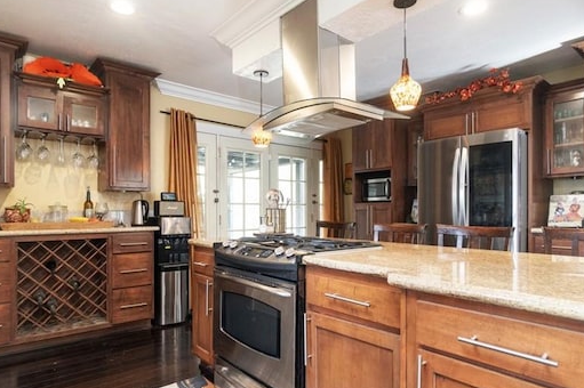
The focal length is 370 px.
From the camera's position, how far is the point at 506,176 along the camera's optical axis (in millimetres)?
3347

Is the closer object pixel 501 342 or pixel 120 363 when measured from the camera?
pixel 501 342

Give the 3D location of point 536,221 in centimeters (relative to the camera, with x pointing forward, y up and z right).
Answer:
(338, -27, 237)

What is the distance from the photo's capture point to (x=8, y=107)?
127 inches

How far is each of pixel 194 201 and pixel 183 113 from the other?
1.03 m

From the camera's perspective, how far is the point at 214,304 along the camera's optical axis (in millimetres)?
2307

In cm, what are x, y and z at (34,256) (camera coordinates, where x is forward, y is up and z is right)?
(335, -55, -224)

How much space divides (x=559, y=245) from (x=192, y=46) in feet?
12.1

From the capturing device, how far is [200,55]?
3.51 m

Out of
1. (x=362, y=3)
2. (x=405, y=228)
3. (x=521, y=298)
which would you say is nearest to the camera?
(x=521, y=298)

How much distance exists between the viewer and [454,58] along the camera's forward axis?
3445mm

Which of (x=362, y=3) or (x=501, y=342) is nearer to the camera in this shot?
(x=501, y=342)

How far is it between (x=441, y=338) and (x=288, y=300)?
30.5 inches

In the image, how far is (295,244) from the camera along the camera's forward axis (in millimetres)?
2080

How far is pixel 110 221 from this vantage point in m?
3.64

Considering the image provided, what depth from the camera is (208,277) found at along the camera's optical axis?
243 cm

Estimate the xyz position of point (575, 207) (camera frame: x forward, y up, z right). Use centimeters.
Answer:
(332, -13, 271)

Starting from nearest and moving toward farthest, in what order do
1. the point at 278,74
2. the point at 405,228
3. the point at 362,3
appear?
the point at 362,3 < the point at 405,228 < the point at 278,74

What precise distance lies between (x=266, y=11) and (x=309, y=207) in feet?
11.4

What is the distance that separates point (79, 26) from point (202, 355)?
270 cm

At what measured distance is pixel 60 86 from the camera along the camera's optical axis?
11.3 ft

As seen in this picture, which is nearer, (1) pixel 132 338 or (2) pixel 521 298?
(2) pixel 521 298

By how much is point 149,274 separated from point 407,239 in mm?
2486
